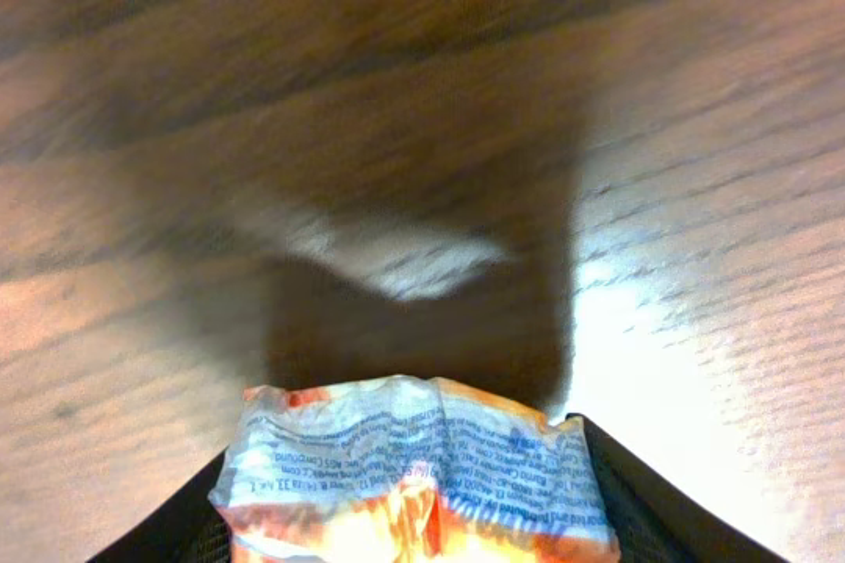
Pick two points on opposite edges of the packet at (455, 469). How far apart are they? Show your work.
Real span ≈ 5.5 cm
Opposite edges: (222, 469), (590, 469)
Span in pixels = 590 − 222 = 368 px
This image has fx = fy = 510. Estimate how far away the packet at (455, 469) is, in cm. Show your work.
Distance = focal length × real span ÷ span in pixels = 510 × 5.5 ÷ 368 = 7.6 cm
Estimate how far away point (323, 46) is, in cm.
6.3
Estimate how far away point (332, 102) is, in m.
0.067
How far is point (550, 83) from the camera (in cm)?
6.5
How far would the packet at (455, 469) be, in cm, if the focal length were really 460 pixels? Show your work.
Distance = focal length × real span ÷ span in pixels = 460 × 5.5 ÷ 368 = 6.9 cm
